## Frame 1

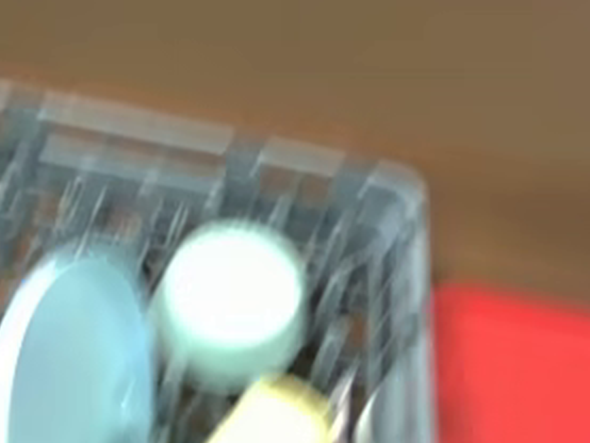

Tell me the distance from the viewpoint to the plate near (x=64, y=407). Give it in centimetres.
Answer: Around 36.8cm.
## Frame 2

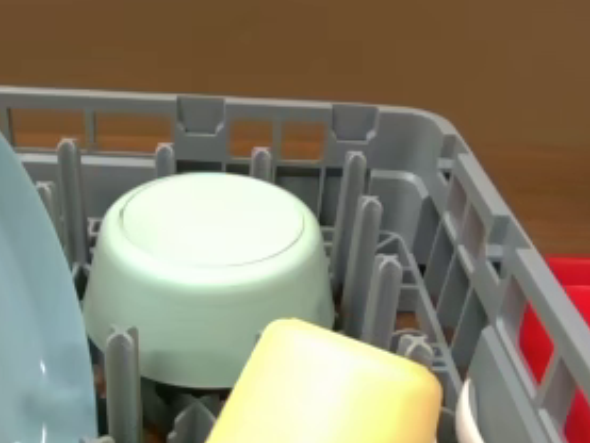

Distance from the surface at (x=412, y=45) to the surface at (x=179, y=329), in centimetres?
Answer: Around 40.6cm.
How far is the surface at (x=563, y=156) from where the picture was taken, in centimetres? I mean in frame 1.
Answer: Around 79.6cm.
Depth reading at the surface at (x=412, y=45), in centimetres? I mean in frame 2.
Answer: Around 59.5cm.
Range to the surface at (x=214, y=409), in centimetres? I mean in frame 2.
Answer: Around 28.2cm.
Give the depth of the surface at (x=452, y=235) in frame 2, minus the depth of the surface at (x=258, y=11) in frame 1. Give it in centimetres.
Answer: -30.8cm.
